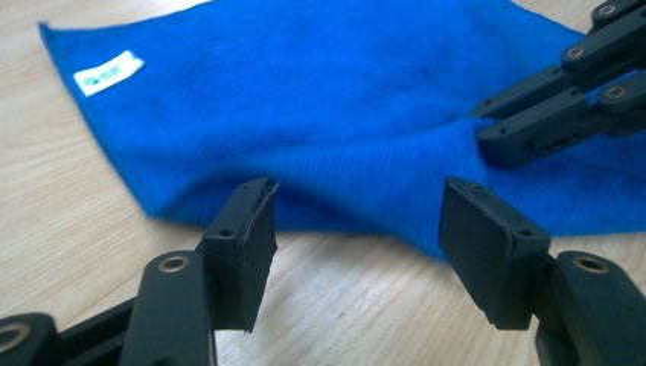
what depth is pixel (616, 246) at
[millimeters] 146
Quick one: depth of pixel (311, 174)? [millimeters] 108
camera to pixel (279, 217) distance pls
[millimeters] 137
I want to know how far pixel (535, 246) is from pixel (311, 174). [millimeters] 65
Calculate the distance from pixel (616, 246) to pixel (575, 134). [millimeters] 60
